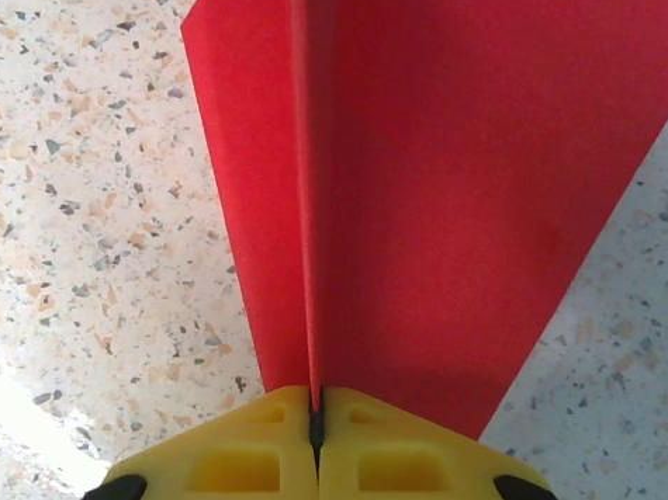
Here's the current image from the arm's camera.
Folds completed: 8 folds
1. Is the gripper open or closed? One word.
Closed
2. Euclidean distance, fingertips → the red paper at <477, 125>?
approximately 64 millimeters
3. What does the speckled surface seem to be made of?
Terrazzo or speckled stone
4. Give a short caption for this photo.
Yellow gripper at a folded red sheet
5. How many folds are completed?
8 folds
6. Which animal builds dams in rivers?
The beaver
